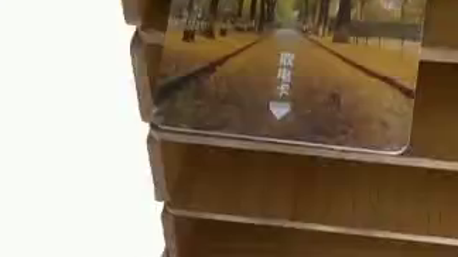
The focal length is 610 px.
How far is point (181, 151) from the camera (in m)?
0.17
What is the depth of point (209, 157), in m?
0.18
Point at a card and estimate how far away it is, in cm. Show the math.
Position in the image: (294, 34)
Edges: (169, 17), (418, 43)
Apparent span = √((418 - 169)² + (43 - 17)²) = 250 px
True span ≈ 5.4 cm
Depth = focal length · true span / apparent span = 610 · 5.4 / 250 = 13.2 cm
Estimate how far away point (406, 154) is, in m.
0.14
